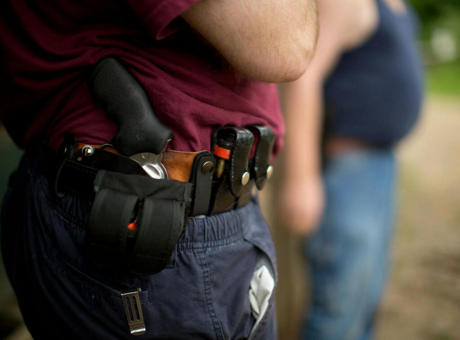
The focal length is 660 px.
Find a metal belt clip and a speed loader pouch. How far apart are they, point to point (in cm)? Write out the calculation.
Metal belt clip: at (133, 312), depth: about 73.5 cm
Speed loader pouch: at (136, 221), depth: about 70.9 cm
Offset in the image plane: about 10.2 cm
Depth offset = 73.5 - 70.9 = 2.6 cm
Straight-line distance = sqrt(offset in the image plane^2 + depth offset^2) = sqrt(10.2^2 + 2.6^2) = 10.5 cm
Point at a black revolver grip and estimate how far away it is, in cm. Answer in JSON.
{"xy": [128, 109], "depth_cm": 73.7}
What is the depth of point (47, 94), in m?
0.77
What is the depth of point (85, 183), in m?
0.74
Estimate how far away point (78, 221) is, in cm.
74.6
